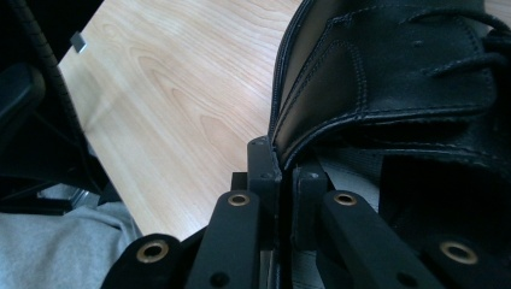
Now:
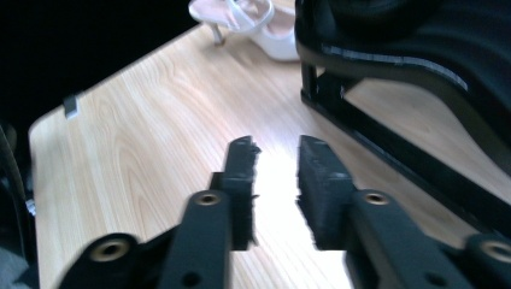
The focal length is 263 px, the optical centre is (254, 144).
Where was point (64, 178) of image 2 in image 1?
[98, 102]
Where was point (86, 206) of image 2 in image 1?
[126, 115]
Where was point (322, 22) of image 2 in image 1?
out of view
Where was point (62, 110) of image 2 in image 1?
[71, 48]
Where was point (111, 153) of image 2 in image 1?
[131, 64]
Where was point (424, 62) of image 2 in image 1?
out of view
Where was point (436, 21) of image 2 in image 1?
out of view
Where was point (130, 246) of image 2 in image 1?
on the gripper
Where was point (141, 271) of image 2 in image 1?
on the gripper
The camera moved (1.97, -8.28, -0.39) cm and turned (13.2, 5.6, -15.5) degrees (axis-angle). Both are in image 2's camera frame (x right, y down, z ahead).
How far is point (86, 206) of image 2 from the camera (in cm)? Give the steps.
Match in image 1: (126, 115)
Lens distortion: small
Without the rotation = (126, 115) rotated by (-13.2, -5.6, 15.5) degrees = (100, 137)
Shift in y = 137 - 206 = -69 px
Pixels from centre = 137 - 144 = -7 px
Depth = (focal length * move down - pixels from centre * move ahead) / shift = (263 * (-8.28) - (-7) * (-0.39)) / (-69) = (-2177.64 - 2.73) / (-69) = -2180.37 / (-69) = 31.6 cm
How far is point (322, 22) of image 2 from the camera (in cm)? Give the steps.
Match in image 1: out of view, so can't triangulate
Estimated depth ~ 22.1 cm
